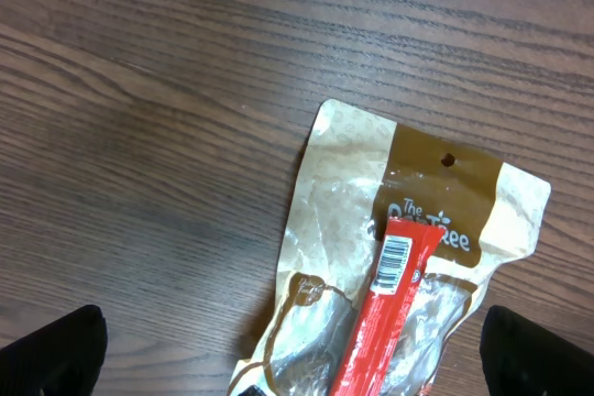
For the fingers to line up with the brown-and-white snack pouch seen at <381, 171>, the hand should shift 52 mm to the right.
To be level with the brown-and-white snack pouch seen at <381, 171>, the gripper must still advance 115 mm.
